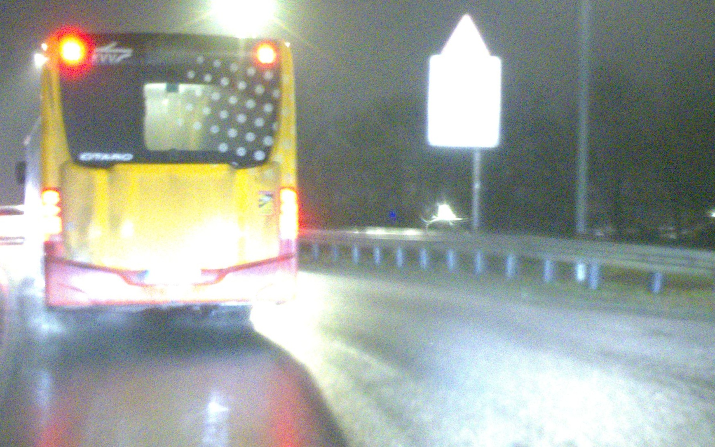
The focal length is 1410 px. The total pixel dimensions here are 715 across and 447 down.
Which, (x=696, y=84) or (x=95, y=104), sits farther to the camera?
(x=696, y=84)

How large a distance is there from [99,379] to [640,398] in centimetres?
440

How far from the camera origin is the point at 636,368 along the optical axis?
12091 mm

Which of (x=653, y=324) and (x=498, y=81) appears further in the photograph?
(x=498, y=81)

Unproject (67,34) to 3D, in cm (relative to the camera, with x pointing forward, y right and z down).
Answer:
(1324, -271, -176)

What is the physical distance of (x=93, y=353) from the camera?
43.7 ft

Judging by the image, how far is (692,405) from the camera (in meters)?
10.2

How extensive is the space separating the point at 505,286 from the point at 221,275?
7885mm

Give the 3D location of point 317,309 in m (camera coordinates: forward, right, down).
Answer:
(13.67, -0.39, 0.83)

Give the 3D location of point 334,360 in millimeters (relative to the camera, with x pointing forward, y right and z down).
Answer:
(12786, -208, 1227)

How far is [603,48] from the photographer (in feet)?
72.9

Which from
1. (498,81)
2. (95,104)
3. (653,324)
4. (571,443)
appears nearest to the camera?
(571,443)

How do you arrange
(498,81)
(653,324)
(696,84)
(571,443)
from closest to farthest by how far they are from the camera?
(571,443) → (653,324) → (498,81) → (696,84)

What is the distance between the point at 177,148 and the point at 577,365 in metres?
4.22

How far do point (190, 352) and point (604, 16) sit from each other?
36.8ft

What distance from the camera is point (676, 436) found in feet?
28.7

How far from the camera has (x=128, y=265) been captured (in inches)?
522

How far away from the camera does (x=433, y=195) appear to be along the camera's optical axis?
25595 millimetres

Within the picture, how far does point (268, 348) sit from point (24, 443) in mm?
5144

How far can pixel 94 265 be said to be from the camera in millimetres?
13221

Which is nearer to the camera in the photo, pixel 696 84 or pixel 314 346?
pixel 314 346

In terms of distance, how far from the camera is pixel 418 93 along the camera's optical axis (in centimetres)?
2566

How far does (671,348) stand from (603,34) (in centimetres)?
965
